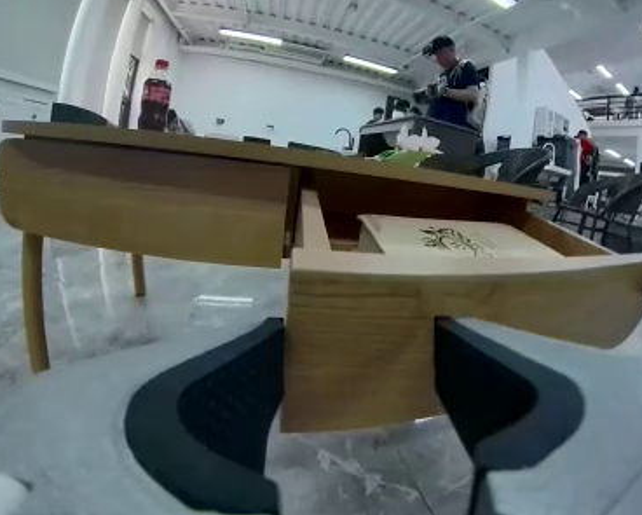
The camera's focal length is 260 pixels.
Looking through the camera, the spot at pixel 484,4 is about 79.3 in away.
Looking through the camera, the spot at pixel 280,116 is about 193.8 in away.
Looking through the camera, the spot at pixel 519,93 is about 104.9 in away.
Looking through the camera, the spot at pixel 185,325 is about 26.3 in away.
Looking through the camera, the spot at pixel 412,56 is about 156.6 in away.
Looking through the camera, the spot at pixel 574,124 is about 145.6 in away.
